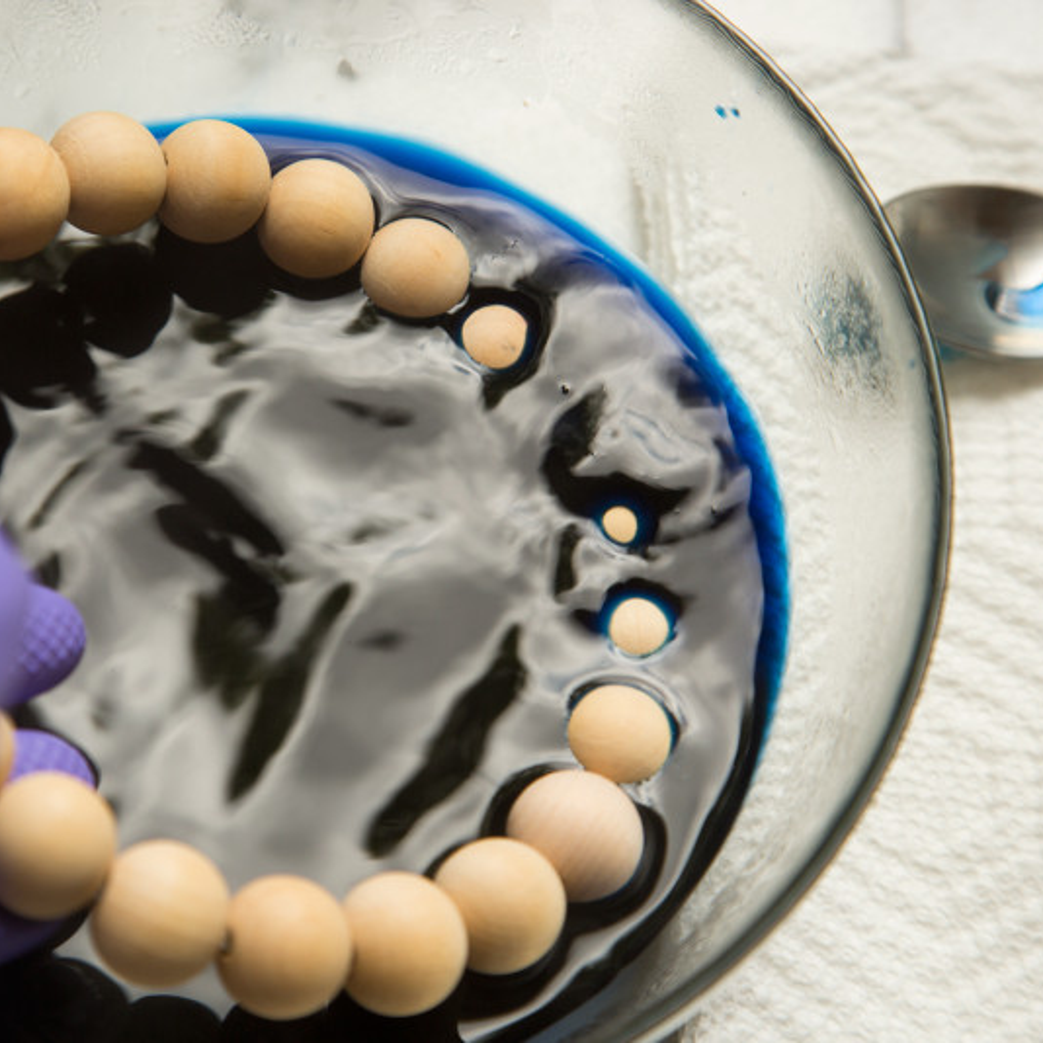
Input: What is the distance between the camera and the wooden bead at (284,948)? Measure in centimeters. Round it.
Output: 27
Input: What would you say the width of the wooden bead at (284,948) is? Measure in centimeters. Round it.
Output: 2
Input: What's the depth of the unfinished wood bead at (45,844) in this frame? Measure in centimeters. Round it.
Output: 26
